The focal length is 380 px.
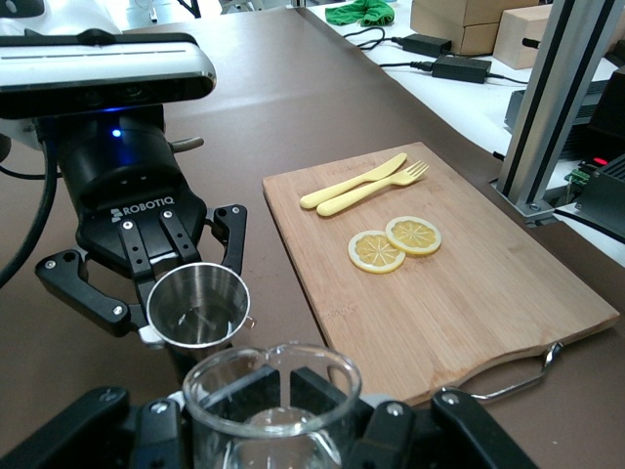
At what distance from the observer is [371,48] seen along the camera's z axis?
0.929 metres

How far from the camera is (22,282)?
1.359 feet

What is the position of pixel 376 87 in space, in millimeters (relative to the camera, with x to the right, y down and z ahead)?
(120, -292, 740)

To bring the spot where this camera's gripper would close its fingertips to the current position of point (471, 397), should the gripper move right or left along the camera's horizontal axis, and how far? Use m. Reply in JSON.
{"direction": "right", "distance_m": 0.056}

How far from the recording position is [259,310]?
1.198ft

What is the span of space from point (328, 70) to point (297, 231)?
54.3cm

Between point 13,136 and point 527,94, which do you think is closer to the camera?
point 13,136

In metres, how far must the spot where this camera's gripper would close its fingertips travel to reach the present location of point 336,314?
0.173

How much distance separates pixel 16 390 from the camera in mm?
320

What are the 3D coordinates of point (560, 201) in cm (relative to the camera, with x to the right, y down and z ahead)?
(30.4, -4.3, 46.6)

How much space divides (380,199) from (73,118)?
0.314 metres

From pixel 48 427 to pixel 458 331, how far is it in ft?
0.954

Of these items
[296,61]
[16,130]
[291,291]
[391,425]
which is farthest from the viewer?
[296,61]

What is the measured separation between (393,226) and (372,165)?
0.426ft

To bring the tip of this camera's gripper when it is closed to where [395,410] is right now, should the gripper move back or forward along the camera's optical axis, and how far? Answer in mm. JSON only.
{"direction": "back", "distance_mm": 54}

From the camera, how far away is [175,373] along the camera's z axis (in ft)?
1.059

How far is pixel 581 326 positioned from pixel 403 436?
0.289 m

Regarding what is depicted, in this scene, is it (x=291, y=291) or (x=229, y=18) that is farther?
(x=229, y=18)

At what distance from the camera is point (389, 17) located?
1061 mm

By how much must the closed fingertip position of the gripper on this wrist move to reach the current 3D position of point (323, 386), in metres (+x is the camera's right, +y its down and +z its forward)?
(0.014, -0.009, -0.037)

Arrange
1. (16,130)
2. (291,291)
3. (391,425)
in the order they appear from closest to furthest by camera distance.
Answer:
(391,425) < (16,130) < (291,291)

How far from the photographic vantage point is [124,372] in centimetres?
32.6

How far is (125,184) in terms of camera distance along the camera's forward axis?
0.791 ft

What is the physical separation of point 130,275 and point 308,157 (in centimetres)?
37.7

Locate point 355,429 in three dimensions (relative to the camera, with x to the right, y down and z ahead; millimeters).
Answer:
(12, 57, 111)

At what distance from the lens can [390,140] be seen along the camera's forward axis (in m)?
0.585

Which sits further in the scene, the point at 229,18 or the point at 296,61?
the point at 229,18
